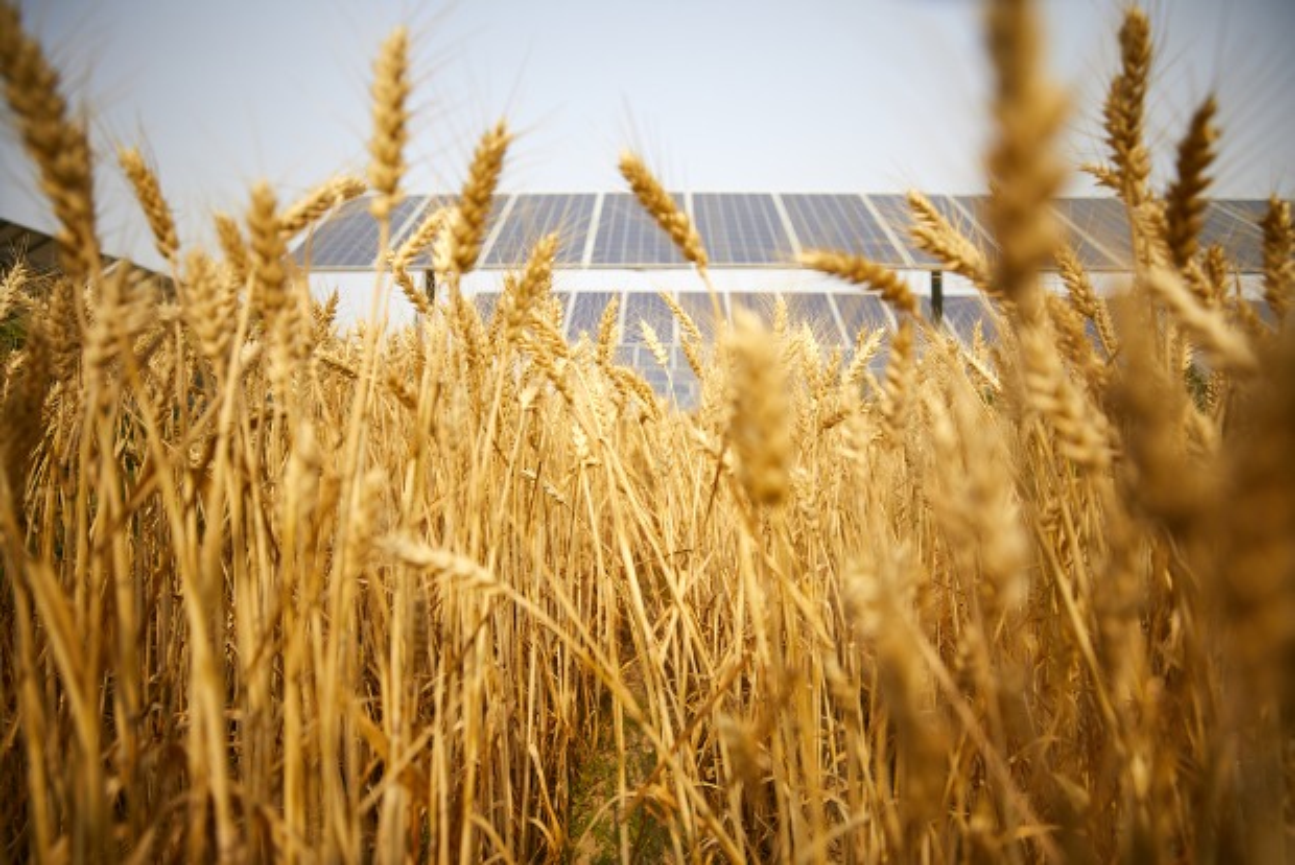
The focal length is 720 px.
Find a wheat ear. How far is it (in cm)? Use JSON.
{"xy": [389, 122], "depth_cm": 31.6}
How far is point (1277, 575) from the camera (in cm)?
25.6
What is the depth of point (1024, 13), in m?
0.261
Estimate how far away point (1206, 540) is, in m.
0.265
